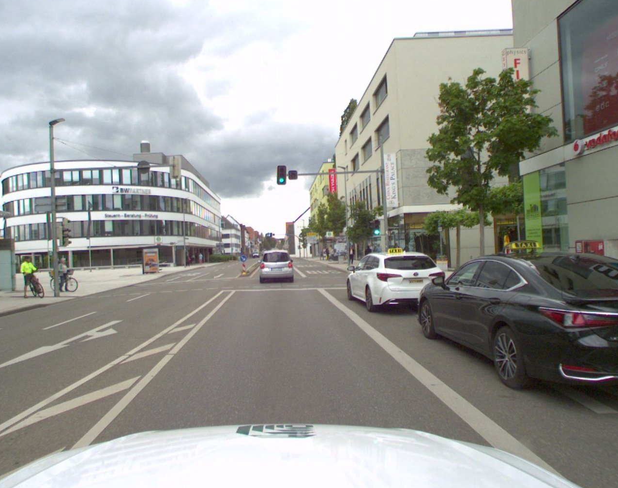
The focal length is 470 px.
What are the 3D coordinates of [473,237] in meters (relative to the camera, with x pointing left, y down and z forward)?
(-10.67, -0.40, 32.18)

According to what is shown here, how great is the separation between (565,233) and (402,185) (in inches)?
652

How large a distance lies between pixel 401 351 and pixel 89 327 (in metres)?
7.04

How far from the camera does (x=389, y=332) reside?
336 inches

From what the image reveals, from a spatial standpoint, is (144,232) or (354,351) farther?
(144,232)

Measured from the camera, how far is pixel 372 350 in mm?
7092

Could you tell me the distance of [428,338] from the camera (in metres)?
8.04

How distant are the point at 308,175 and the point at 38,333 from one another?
17962mm

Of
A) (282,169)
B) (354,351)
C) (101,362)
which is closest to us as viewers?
(101,362)

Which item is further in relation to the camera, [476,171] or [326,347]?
[476,171]

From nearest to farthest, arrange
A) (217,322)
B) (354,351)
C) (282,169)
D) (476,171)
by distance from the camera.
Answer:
(354,351)
(217,322)
(476,171)
(282,169)

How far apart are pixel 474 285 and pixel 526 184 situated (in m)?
11.5

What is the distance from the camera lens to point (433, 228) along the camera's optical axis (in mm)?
28019

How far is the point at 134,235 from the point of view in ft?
218

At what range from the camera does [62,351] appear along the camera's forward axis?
725cm

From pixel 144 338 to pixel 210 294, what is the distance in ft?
28.7

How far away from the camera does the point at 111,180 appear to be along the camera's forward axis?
65090 millimetres

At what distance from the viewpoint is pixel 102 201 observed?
68745 millimetres

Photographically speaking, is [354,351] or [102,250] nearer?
[354,351]

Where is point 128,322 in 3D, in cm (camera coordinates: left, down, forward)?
(420, 178, 1048)

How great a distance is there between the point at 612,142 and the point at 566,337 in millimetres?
9950

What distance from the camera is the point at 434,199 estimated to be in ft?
105

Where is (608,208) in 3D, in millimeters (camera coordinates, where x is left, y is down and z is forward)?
(-7502, -892, 12647)
